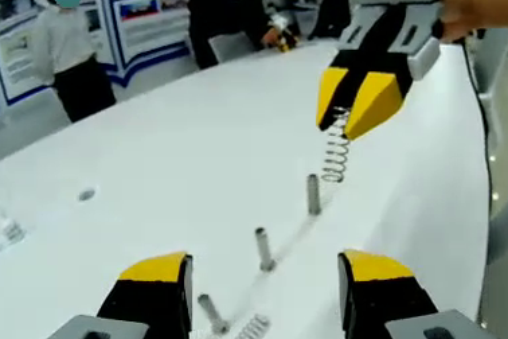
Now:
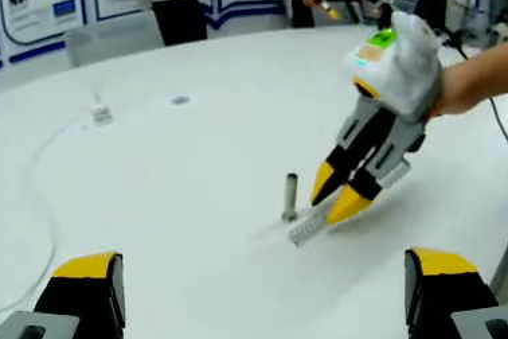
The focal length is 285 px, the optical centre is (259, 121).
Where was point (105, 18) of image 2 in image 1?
[14, 99]
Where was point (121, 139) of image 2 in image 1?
[35, 258]
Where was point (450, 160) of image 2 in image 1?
[393, 194]
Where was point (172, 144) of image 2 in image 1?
[83, 258]
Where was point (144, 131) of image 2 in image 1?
[54, 244]
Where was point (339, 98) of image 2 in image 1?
[251, 152]
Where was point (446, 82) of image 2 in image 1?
moved
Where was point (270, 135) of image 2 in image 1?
[182, 223]
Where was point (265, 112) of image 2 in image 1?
[173, 192]
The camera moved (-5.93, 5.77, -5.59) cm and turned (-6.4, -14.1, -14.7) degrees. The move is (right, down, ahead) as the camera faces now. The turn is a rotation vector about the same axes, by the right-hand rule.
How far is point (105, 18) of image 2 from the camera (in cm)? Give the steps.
Match in image 1: (14, 99)
Lens distortion: too large to triangulate
Depth: about 181.4 cm
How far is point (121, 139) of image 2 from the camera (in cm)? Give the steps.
Match in image 1: (35, 258)
Lens distortion: too large to triangulate
Depth: about 44.6 cm
